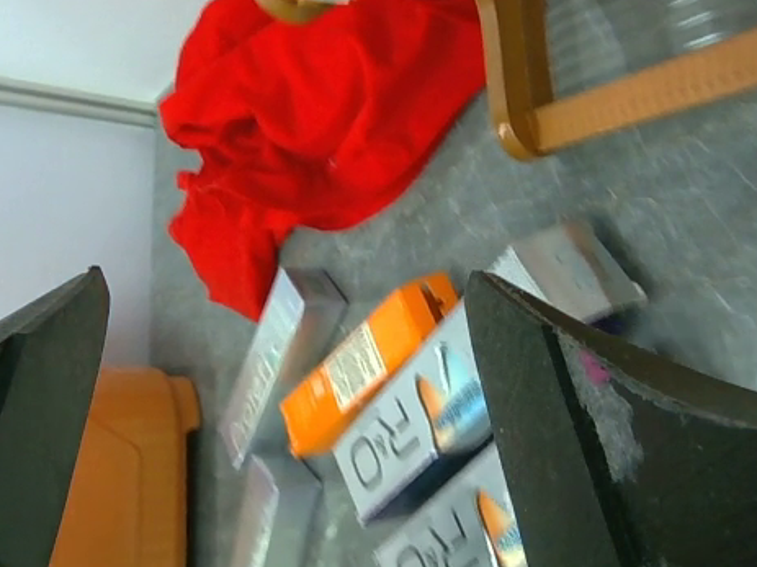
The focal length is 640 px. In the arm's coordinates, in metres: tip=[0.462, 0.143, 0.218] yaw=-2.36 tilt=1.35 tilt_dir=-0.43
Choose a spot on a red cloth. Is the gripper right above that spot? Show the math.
Red cloth: at (314, 120)
Going straight down, the gripper lands at: (711, 324)
Offset right in the image ~ -0.213 m
Offset up in the image ~ 0.156 m
Image right, in the arm's axes = (cos(yaw), sin(yaw)) = (cos(-2.36), sin(-2.36)) = (-0.710, -0.704)
Image up, in the arm's axes = (-sin(yaw), cos(yaw)) = (0.704, -0.710)
Move = offset right * image right + offset up * image up = -0.213 * (-0.710, -0.704) + 0.156 * (0.704, -0.710) = (0.261, 0.039) m
New position = tip + move = (0.462, 0.143) + (0.261, 0.039) = (0.723, 0.182) m
Length of the move = sqrt(0.261**2 + 0.039**2) = 0.264 m
Lined up (within 0.02 m)? 0.264 >= 0.02, so no
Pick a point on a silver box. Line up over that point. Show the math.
Silver box: at (440, 549)
Going straight down, the gripper lands at: (711, 324)
Offset right in the image ~ -0.127 m
Offset up in the image ~ -0.099 m
Image right, in the arm's axes = (cos(yaw), sin(yaw)) = (cos(-2.36), sin(-2.36)) = (-0.710, -0.704)
Image up, in the arm's axes = (-sin(yaw), cos(yaw)) = (0.704, -0.710)
Move = offset right * image right + offset up * image up = -0.127 * (-0.710, -0.704) + (-0.099) * (0.704, -0.710) = (0.020, 0.160) m
New position = tip + move = (0.462, 0.143) + (0.020, 0.160) = (0.482, 0.303) m
Length of the move = sqrt(0.020**2 + 0.160**2) = 0.161 m
Lined up before moving (within 0.02 m)? 0.161 >= 0.02, so no
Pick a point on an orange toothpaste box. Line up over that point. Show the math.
Orange toothpaste box: at (327, 401)
Going straight down, the gripper lands at: (711, 324)
Offset right in the image ~ -0.230 m
Offset up in the image ~ -0.031 m
Image right, in the arm's axes = (cos(yaw), sin(yaw)) = (cos(-2.36), sin(-2.36)) = (-0.710, -0.704)
Image up, in the arm's axes = (-sin(yaw), cos(yaw)) = (0.704, -0.710)
Move = offset right * image right + offset up * image up = -0.230 * (-0.710, -0.704) + (-0.031) * (0.704, -0.710) = (0.141, 0.184) m
New position = tip + move = (0.462, 0.143) + (0.141, 0.184) = (0.603, 0.327) m
Length of the move = sqrt(0.141**2 + 0.184**2) = 0.232 m
Lined up before moving (within 0.02 m)? 0.232 >= 0.02, so no
